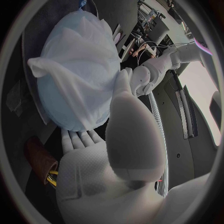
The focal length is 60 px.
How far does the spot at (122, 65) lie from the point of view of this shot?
~2383 mm
